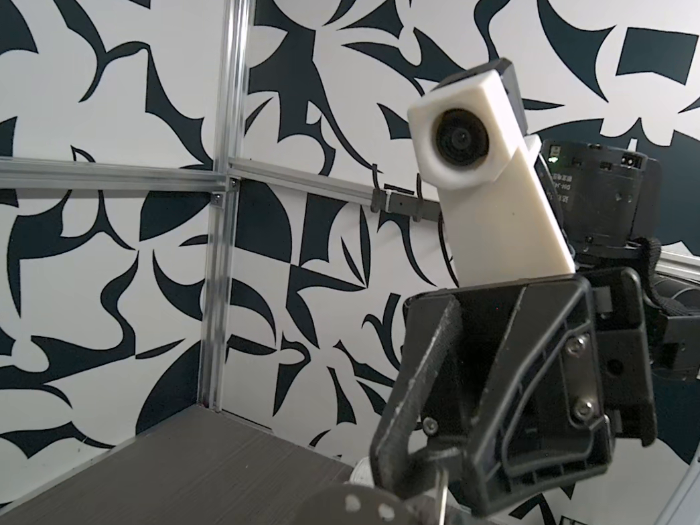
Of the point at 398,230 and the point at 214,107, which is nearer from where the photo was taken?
the point at 398,230

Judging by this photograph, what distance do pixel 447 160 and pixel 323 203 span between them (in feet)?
2.273

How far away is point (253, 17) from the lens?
87.2 centimetres

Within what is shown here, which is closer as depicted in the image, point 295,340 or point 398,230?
point 398,230

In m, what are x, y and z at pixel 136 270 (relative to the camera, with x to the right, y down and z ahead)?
(-0.337, 0.015, 0.812)

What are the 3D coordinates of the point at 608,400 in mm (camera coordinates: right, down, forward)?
(95, 48, 149)

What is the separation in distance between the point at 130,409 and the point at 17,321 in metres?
0.248

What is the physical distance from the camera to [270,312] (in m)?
0.926

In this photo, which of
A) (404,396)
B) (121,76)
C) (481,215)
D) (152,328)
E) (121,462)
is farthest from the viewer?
(152,328)

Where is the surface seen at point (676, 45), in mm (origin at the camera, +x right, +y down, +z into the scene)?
(455, -285, 569)

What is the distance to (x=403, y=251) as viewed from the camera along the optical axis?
78.4cm

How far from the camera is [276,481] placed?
746 millimetres

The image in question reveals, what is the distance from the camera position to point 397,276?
794 millimetres

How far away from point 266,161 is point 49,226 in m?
0.344

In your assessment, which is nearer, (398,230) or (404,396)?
(404,396)

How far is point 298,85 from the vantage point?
0.845m

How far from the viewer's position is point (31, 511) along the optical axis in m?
0.664

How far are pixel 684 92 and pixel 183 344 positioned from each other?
36.99 inches

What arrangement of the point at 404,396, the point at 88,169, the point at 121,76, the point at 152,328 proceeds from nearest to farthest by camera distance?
the point at 404,396
the point at 88,169
the point at 121,76
the point at 152,328

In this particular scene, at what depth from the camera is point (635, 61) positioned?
59.4cm

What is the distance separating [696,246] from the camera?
57.5cm

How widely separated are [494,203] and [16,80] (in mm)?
647

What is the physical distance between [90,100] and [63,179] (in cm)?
11.4
